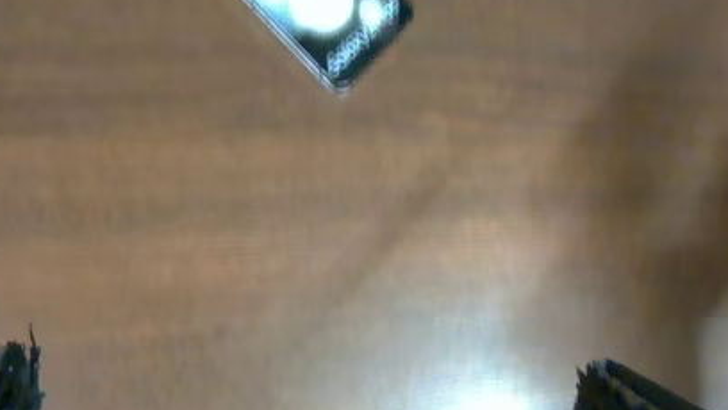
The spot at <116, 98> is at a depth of 273 mm.
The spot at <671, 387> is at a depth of 403 mm.
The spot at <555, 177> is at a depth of 372 mm.
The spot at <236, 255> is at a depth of 293 mm.
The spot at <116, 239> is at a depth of 271 mm.
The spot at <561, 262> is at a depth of 372 mm.
